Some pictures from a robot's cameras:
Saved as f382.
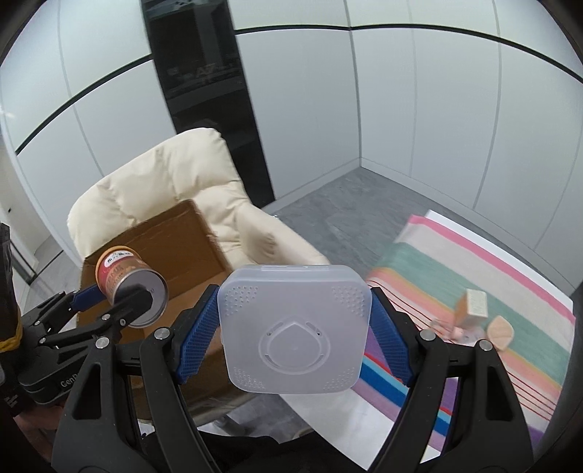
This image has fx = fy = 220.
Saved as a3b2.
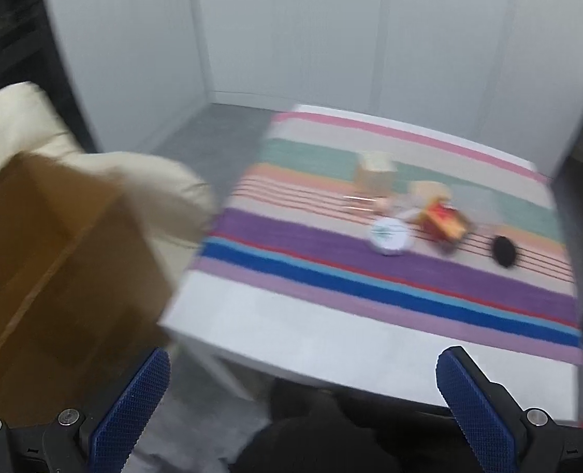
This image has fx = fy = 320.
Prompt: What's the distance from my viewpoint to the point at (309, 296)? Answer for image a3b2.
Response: 36.9 cm

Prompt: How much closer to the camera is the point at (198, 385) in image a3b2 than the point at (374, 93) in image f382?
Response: 41.2 cm

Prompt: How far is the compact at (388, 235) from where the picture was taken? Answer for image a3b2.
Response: 40.3 cm

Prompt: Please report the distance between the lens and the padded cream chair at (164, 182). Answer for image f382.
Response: 51.8 cm

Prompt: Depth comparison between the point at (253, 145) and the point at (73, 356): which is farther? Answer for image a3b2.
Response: the point at (253, 145)

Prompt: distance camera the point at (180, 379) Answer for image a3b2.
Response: 74.0 cm

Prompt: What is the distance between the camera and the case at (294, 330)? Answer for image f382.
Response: 9.9 cm

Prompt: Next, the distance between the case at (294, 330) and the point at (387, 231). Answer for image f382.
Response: 111.5 cm

